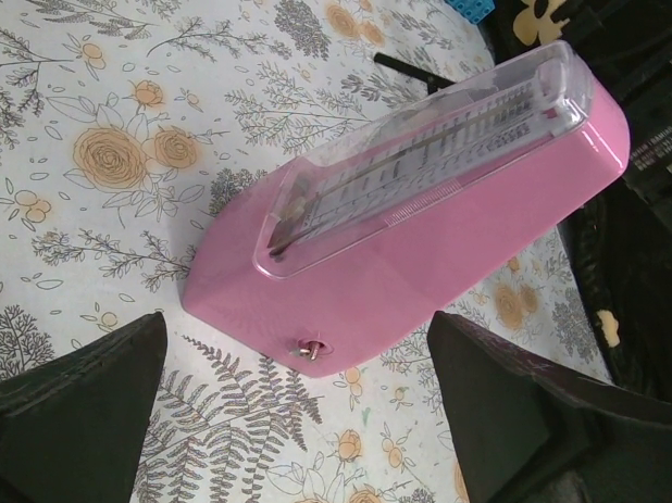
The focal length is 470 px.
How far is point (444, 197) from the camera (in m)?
0.164
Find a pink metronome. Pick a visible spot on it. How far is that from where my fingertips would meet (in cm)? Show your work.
Where the fingertips would meet: pixel (299, 324), depth ≈ 14.9 cm
Pink metronome: pixel (386, 219), depth ≈ 17.8 cm
Forward = object depth - fingertip depth = 17.8 - 14.9 = 2.9 cm
Right of the fingertips ≈ 3.3 cm
Down from the fingertips ≈ -3.6 cm
Distance = √(forward² + right² + down²) = √(2.9² + 3.3² + (-3.6)²) = 5.7 cm
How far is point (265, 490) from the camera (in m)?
0.248
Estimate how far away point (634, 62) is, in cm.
31.1
